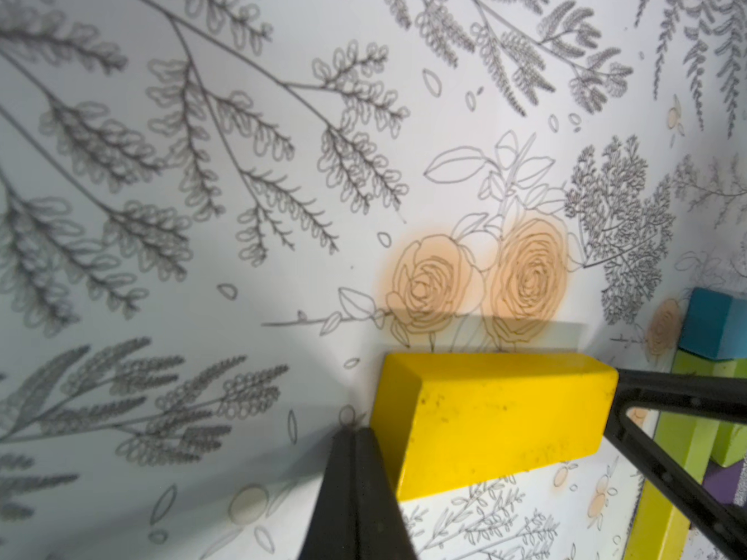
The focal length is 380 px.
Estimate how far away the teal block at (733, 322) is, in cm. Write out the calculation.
True size ≈ 3.0 cm
Endpoints: (726, 361), (738, 297)
Apparent size = √((738 − 726)² + (361 − 297)²) = 65 px
Distance from the camera = focal length × true size / apparent size = 380 × 3.0 / 65 = 17.5 cm
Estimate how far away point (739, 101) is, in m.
0.170
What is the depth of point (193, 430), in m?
0.077
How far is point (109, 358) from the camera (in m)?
0.067
